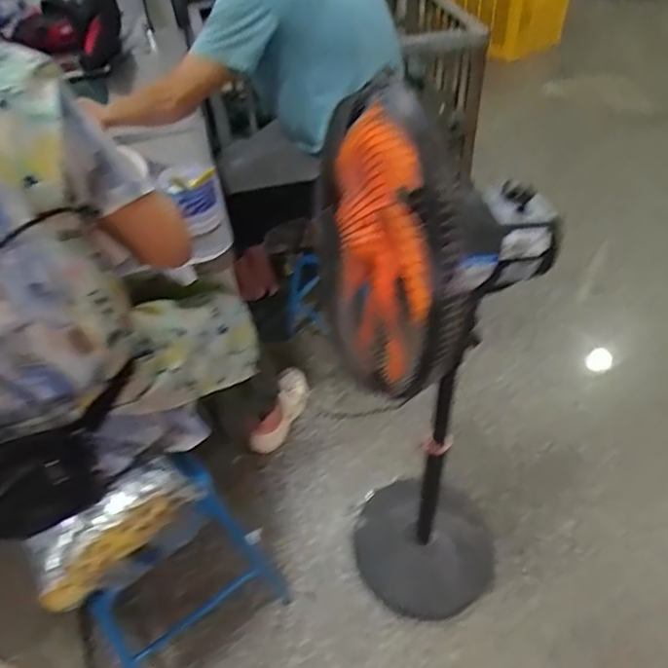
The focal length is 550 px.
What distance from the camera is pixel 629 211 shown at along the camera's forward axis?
6.238 ft

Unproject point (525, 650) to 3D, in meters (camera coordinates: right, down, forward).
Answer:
(0.410, 0.679, 1.181)

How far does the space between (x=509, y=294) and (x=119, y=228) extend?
1498 mm

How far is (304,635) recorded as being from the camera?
123.9 centimetres

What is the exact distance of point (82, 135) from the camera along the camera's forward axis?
0.606 meters

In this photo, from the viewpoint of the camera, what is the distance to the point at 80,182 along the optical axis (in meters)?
0.645

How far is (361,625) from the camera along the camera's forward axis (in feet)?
4.101

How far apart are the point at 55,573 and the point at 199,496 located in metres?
0.211

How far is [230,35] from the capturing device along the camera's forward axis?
1.077 metres

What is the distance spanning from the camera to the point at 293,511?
144.7 cm

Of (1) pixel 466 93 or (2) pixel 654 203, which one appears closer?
(1) pixel 466 93

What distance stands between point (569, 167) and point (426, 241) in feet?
5.168

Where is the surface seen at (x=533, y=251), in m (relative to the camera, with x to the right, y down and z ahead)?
(0.216, -0.089, 0.598)

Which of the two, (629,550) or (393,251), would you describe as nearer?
(393,251)

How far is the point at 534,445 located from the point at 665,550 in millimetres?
379

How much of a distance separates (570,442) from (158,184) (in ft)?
4.079

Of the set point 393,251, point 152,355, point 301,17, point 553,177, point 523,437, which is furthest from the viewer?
point 553,177

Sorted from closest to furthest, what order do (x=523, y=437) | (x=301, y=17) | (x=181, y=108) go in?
1. (x=301, y=17)
2. (x=181, y=108)
3. (x=523, y=437)

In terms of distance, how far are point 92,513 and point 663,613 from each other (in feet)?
3.900

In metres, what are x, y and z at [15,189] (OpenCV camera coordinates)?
(-0.331, -0.150, 0.573)

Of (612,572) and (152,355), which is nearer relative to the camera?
(152,355)

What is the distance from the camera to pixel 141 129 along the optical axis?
50.30 inches

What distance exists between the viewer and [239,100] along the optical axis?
6.557 ft
